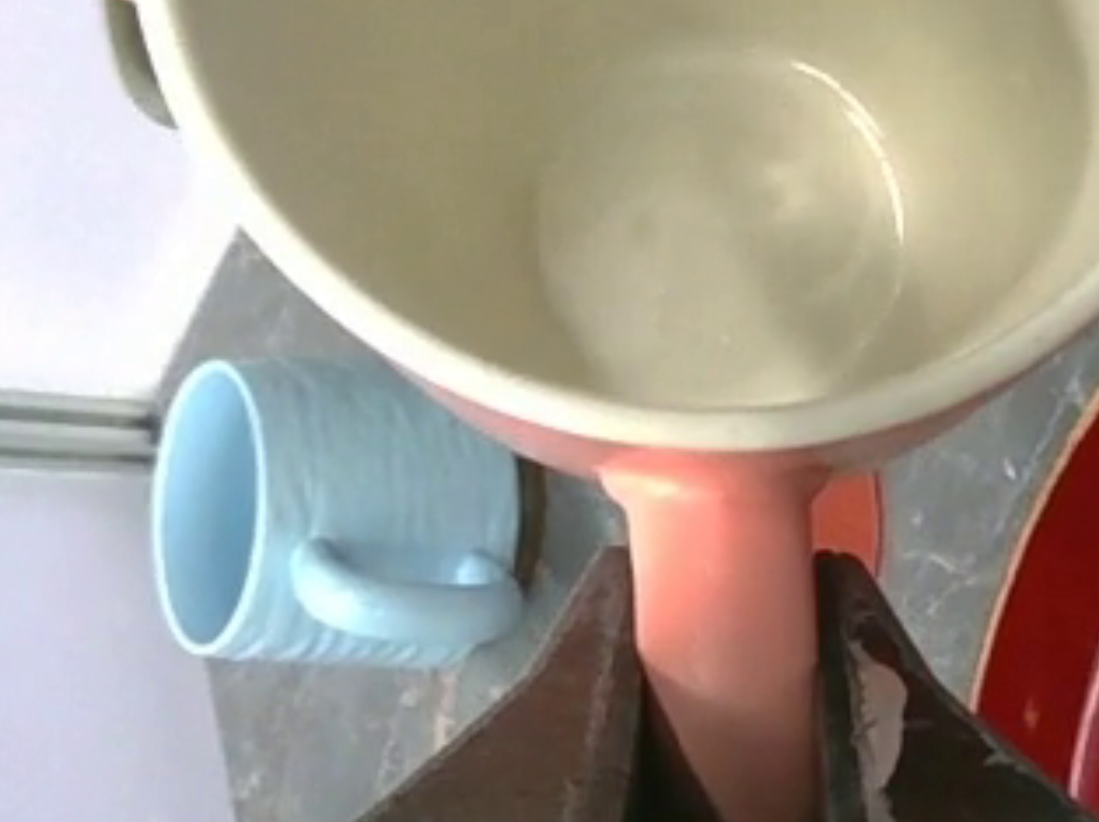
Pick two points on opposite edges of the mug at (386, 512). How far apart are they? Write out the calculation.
Physical size ≈ 12.3 cm
Edge pixels: (152, 512), (523, 512)
Apparent size = 523 - 152 = 371 px
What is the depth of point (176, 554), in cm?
48.3
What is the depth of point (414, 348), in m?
0.101
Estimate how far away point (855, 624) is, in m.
0.120
